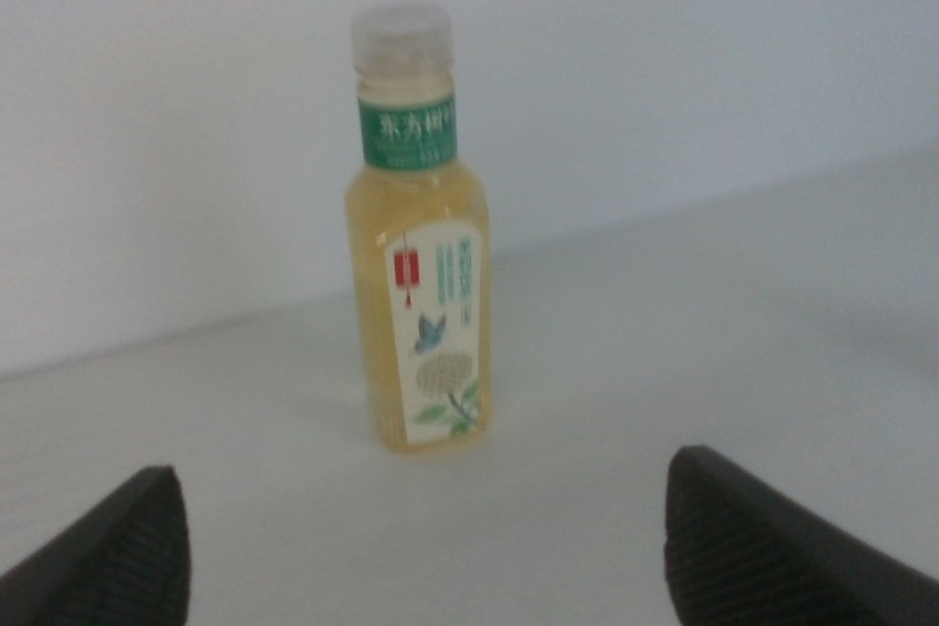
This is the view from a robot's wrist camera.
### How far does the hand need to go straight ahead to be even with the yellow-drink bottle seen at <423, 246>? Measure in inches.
approx. 8.7 in

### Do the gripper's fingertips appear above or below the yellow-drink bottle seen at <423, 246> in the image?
below

